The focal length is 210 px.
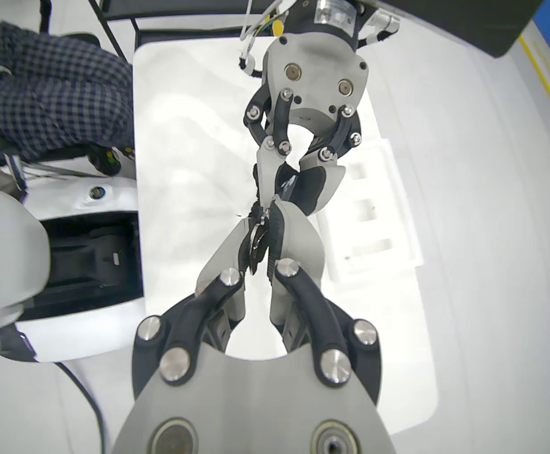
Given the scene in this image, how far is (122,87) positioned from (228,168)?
452 millimetres

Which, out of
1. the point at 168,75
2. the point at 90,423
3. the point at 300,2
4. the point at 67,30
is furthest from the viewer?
the point at 67,30

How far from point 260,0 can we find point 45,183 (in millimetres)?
1080

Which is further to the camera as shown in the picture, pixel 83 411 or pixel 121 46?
pixel 121 46

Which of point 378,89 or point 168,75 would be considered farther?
point 378,89

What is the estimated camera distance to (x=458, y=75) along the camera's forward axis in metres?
1.51

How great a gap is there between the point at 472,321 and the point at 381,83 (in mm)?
1564

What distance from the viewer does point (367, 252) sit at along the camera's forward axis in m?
0.47

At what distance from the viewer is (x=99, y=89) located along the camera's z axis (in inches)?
20.23

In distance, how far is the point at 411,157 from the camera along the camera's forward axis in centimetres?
130.1

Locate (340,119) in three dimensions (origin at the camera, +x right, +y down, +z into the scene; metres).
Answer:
(0.046, -0.076, 0.148)

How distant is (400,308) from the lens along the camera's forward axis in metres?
0.49

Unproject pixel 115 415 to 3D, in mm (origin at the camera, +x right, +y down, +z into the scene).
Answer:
(-702, 834, 847)

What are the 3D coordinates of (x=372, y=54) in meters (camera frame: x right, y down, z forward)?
(0.681, -1.201, 1.396)

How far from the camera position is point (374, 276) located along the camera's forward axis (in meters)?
0.46

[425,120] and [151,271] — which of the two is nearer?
[151,271]

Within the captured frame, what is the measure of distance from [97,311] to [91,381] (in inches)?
22.29

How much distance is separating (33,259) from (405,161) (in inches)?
63.73

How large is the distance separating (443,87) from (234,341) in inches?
81.63

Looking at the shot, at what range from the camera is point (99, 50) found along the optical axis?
0.53 meters

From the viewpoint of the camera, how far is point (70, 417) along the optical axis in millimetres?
811

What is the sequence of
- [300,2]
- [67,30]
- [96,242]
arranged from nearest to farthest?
[300,2], [96,242], [67,30]

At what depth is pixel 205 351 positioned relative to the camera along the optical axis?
0.203ft
